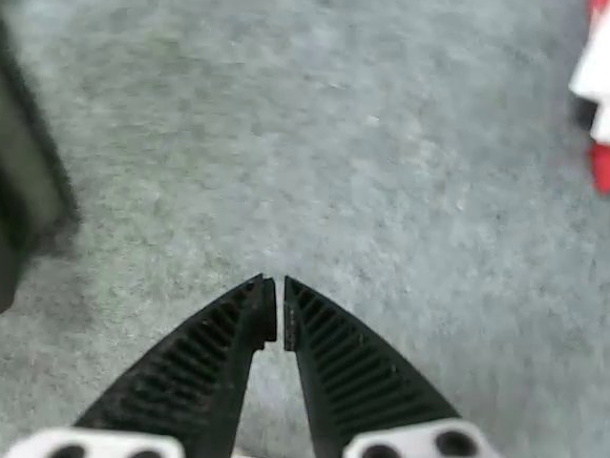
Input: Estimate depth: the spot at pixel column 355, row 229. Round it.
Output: 9 inches.
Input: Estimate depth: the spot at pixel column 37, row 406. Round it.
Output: 11 inches.
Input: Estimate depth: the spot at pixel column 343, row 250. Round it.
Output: 10 inches.
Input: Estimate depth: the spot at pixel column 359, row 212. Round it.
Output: 9 inches.
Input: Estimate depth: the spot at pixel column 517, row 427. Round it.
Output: 11 inches.
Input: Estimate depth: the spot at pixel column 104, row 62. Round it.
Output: 9 inches.
